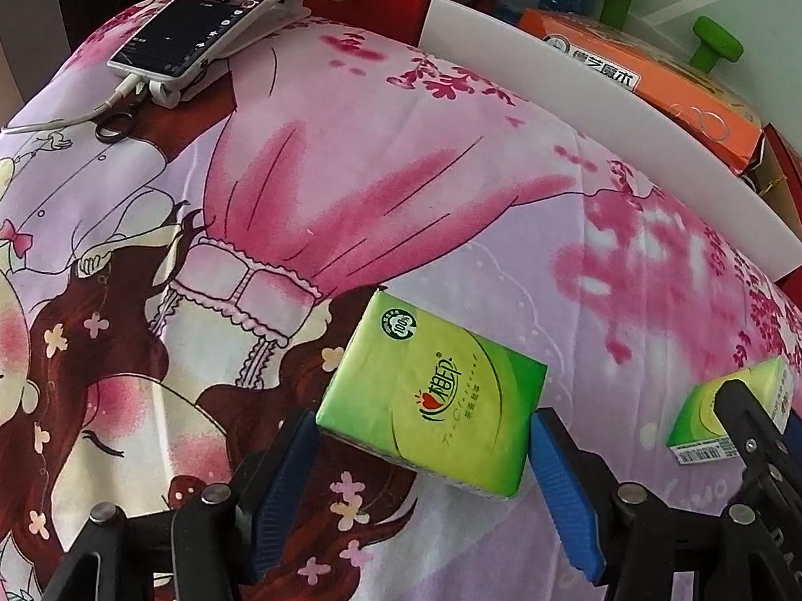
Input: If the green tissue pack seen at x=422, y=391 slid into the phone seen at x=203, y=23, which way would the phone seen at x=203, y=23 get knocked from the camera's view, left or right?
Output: left
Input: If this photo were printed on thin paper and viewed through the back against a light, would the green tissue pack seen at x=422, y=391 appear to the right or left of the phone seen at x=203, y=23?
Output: left
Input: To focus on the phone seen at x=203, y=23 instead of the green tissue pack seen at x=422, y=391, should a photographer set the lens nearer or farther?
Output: farther
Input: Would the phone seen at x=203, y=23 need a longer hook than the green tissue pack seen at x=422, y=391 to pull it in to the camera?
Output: yes
